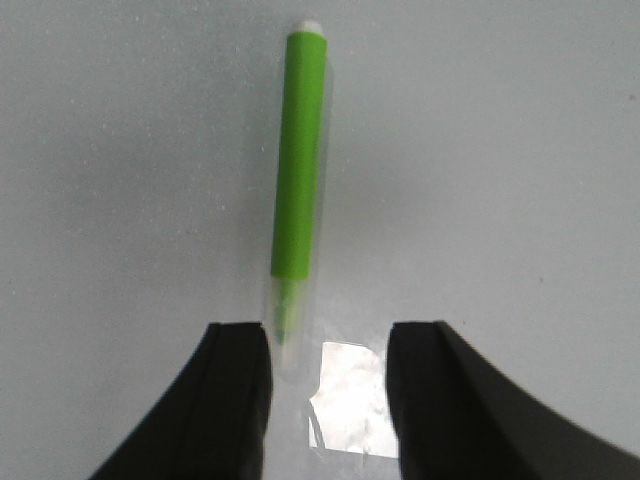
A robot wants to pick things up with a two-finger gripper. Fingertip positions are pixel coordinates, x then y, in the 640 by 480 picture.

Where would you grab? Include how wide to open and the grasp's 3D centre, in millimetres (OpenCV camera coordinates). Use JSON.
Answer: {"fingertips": [[250, 157], [344, 165]], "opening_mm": 38, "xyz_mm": [-8, -27, 198]}

